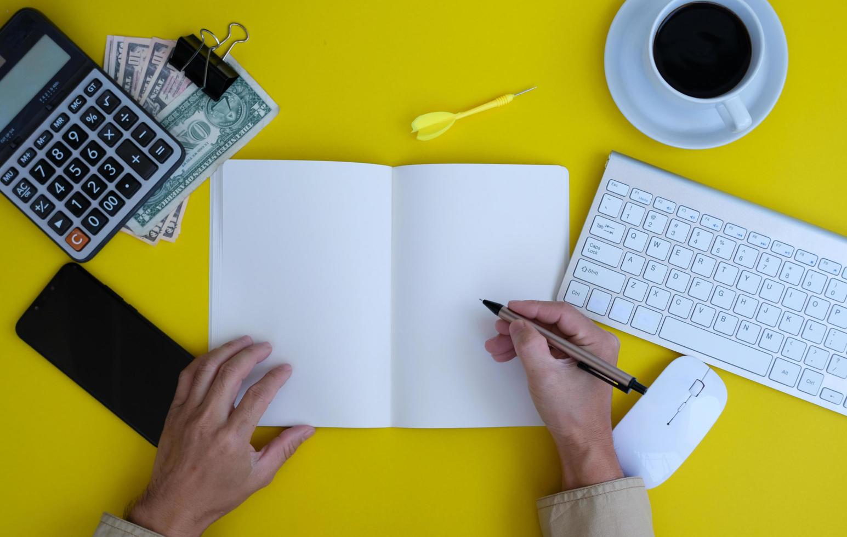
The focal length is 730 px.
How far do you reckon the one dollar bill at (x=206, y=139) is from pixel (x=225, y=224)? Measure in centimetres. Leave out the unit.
7.1

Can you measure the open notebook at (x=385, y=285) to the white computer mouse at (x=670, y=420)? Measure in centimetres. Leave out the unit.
24.8

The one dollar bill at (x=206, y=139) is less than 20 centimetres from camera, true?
no

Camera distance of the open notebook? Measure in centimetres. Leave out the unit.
57.6

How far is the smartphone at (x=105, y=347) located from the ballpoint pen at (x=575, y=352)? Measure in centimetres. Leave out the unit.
36.2

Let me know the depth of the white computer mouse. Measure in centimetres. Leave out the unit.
57.0

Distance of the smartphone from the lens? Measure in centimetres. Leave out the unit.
57.0

